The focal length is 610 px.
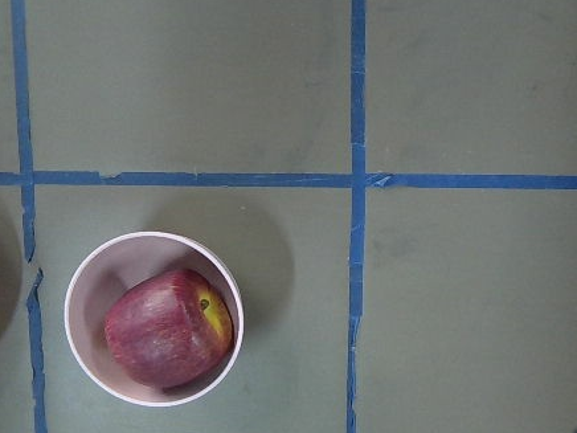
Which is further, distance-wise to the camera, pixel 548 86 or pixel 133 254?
pixel 133 254

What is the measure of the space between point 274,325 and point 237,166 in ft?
0.400

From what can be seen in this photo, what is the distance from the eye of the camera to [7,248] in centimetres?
47.7

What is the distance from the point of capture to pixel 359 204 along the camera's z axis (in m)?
0.445

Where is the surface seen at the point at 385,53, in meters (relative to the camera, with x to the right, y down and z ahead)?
(0.068, -0.114, 0.429)

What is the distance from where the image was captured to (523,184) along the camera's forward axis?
1.410 ft

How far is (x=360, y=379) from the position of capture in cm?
46.2

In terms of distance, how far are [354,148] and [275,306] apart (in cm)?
13.1

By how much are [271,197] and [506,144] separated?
172mm

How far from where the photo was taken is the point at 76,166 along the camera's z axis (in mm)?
463

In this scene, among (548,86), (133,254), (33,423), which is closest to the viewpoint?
(548,86)

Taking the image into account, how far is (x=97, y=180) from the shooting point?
0.463m

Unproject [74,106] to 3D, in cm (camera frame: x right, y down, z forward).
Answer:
(-15.3, -7.9, 45.7)

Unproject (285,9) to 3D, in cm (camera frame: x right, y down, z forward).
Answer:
(-0.2, -14.4, 43.2)

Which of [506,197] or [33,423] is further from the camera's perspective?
[33,423]

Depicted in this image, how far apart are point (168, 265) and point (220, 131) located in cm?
10.6

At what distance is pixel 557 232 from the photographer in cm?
43.1

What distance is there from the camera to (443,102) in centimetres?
42.9

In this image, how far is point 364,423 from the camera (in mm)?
467

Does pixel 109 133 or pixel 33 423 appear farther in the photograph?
pixel 33 423

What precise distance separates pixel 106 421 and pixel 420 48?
369 millimetres

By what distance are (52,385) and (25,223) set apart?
5.05 inches

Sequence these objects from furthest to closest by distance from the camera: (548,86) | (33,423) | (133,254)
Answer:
(33,423)
(133,254)
(548,86)
